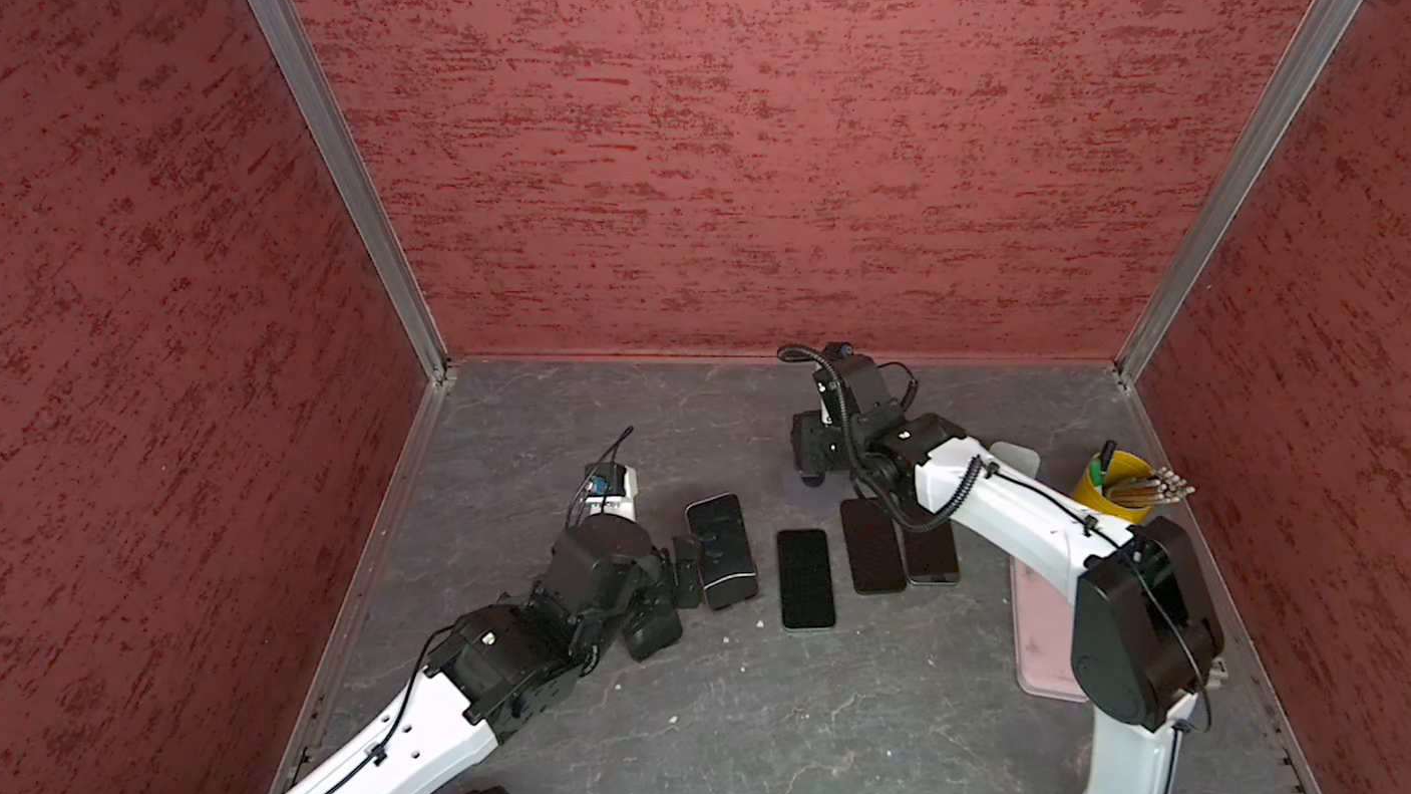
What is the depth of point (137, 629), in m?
0.667
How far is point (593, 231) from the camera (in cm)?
106.4
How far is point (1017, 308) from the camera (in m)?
1.177
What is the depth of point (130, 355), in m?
0.653
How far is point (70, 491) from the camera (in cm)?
59.7
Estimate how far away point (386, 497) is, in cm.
111.7
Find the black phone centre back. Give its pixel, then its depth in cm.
(716, 531), 90.5 cm
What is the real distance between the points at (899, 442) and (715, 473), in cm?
47.1
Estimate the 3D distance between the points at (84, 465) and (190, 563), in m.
0.153
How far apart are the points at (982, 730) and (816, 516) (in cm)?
34.6
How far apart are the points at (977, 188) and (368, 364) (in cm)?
90.8
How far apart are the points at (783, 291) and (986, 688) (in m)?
0.638
